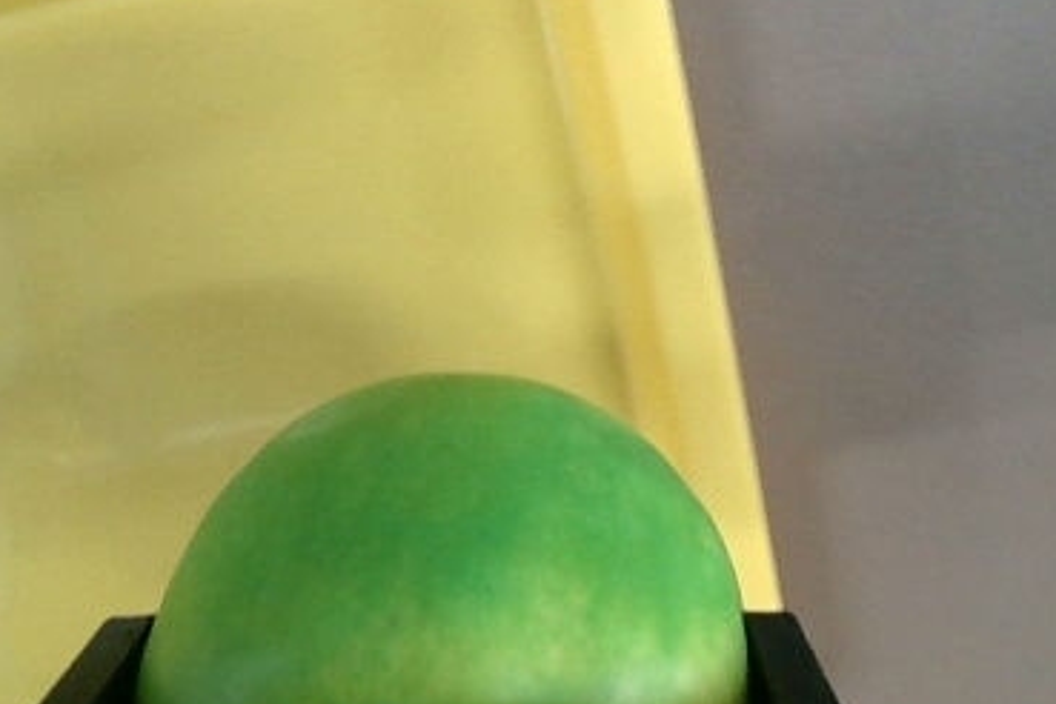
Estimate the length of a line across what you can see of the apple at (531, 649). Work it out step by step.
Actual size ≈ 7.2 cm
Opposite edges: (144, 649), (748, 649)
Size in pixels = 748 - 144 = 604 px
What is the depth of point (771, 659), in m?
0.134
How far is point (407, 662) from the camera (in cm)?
11.6
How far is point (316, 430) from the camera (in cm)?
14.2
